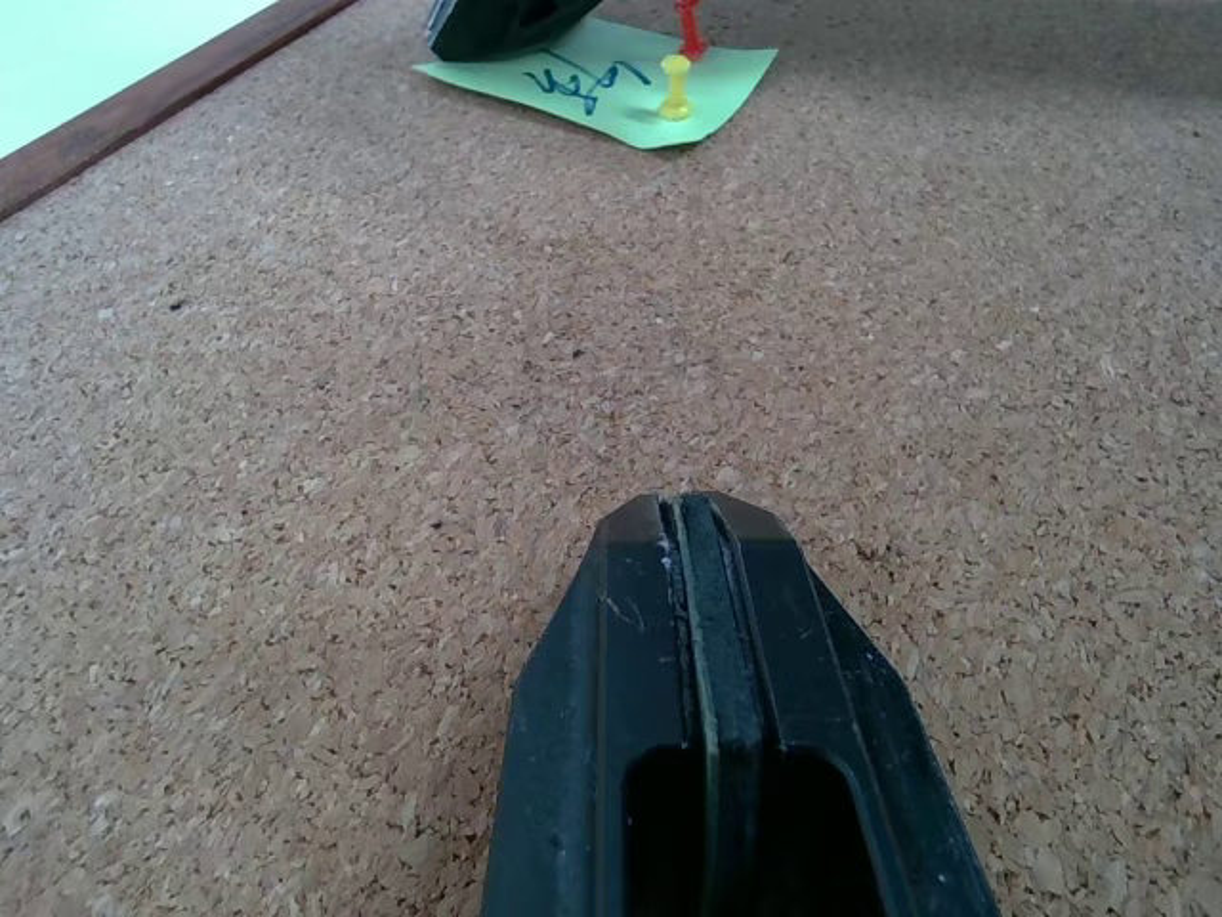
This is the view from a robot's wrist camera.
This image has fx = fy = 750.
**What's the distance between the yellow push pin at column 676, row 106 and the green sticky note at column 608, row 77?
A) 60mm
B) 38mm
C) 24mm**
C

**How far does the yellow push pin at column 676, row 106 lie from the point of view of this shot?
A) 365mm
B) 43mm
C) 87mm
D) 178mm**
D

